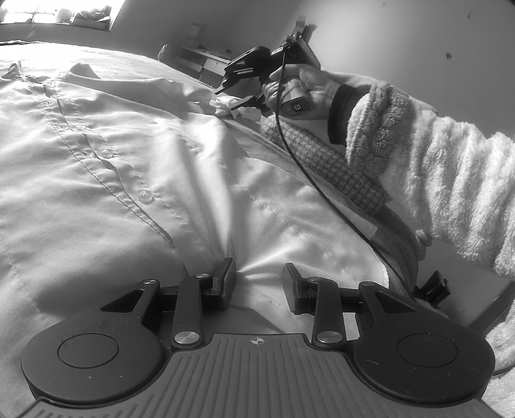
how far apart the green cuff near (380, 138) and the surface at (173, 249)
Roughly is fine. 0.24 m
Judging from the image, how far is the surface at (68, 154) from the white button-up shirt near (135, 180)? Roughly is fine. 0.07 m
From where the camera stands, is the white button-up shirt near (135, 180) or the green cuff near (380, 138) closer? the white button-up shirt
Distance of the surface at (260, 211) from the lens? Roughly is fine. 0.20 m
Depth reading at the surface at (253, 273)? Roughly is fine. 0.15 m
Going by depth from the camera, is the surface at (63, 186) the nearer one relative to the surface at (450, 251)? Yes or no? yes
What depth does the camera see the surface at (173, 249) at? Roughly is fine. 0.13 m
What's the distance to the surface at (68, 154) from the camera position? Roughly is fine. 0.14 m
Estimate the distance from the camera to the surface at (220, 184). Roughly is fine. 0.20 m
